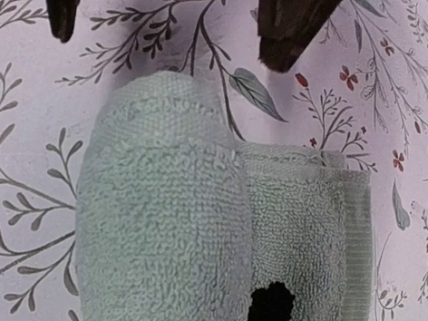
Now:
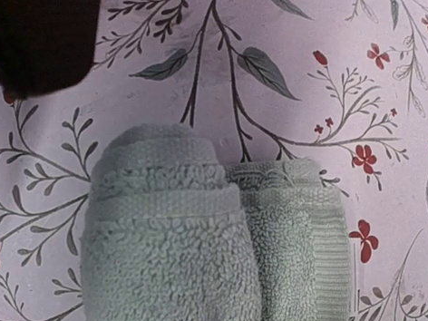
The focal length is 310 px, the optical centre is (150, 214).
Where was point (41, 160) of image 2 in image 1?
[23, 189]
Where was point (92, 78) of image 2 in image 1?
[78, 95]
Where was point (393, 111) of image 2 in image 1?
[363, 129]
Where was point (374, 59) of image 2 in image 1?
[346, 81]
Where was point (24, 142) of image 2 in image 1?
[1, 169]
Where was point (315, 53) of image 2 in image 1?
[297, 76]
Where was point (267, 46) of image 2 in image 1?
[255, 68]
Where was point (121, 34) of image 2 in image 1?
[107, 46]
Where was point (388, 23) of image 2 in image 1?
[354, 46]
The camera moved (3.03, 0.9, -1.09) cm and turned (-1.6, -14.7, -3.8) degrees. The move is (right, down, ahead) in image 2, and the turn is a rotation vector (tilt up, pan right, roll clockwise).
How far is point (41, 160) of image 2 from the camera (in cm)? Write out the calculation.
Match in image 1: (23, 189)
Lens distortion: too large to triangulate
Depth ≈ 12.9 cm
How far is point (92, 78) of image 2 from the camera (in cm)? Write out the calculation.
Match in image 1: (78, 95)
Lens distortion: too large to triangulate
Depth ≈ 12.8 cm
